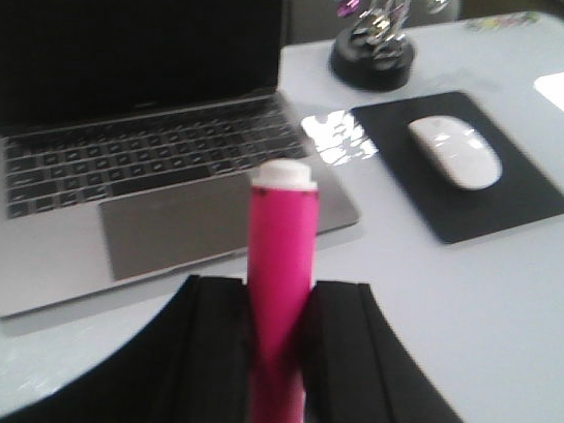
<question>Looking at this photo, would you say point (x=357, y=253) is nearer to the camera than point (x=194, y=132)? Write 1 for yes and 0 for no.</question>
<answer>1</answer>
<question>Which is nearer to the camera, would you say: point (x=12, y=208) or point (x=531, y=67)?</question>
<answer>Point (x=12, y=208) is nearer the lens.</answer>
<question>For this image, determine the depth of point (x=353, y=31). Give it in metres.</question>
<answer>Around 0.637 m.</answer>
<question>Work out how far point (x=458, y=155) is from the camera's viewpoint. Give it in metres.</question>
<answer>That's 0.514 m.</answer>
